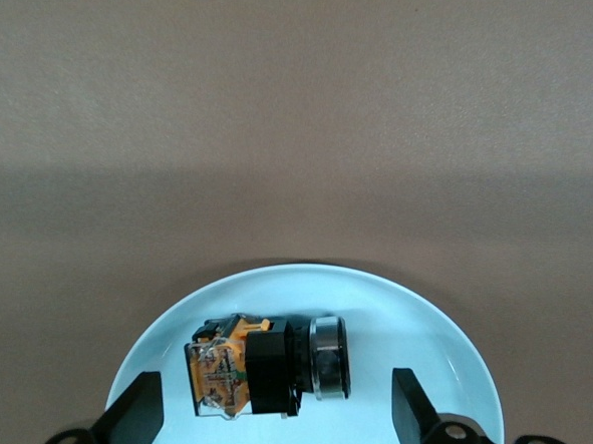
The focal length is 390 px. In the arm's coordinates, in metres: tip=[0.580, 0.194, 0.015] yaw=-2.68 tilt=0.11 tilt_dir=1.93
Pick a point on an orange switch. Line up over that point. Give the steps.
Orange switch: at (266, 366)
Going straight down, the gripper lands at: (279, 377)
Gap right in the image ≈ -0.004 m
Gap up in the image ≈ 0.010 m
Image right, in the arm's axes = (cos(yaw), sin(yaw)) = (cos(-2.68), sin(-2.68)) = (-0.895, -0.445)
Image up, in the arm's axes = (-sin(yaw), cos(yaw)) = (0.445, -0.895)
Move = gap right * image right + gap up * image up = -0.004 * (-0.895, -0.445) + 0.010 * (0.445, -0.895) = (0.008, -0.007) m
New position = tip + move = (0.580, 0.194) + (0.008, -0.007) = (0.588, 0.187) m
Length of the move = sqrt(0.008^2 + (-0.007)^2) = 0.011 m
Lined up already (within 0.02 m)? 0.011 < 0.02, so yes
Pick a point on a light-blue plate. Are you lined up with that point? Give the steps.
Light-blue plate: at (411, 322)
Going straight down, the gripper lands at: (279, 377)
Gap right in the image ≈ 0.060 m
Gap up in the image ≈ 0.016 m
Image right, in the arm's axes = (cos(yaw), sin(yaw)) = (cos(-2.68), sin(-2.68)) = (-0.895, -0.445)
Image up, in the arm's axes = (-sin(yaw), cos(yaw)) = (0.445, -0.895)
Move = gap right * image right + gap up * image up = 0.060 * (-0.895, -0.445) + 0.016 * (0.445, -0.895) = (-0.047, -0.041) m
New position = tip + move = (0.580, 0.194) + (-0.047, -0.041) = (0.533, 0.153) m
Length of the move = sqrt((-0.047)^2 + (-0.041)^2) = 0.062 m
Lined up (within 0.02 m)? 0.062 >= 0.02, so no
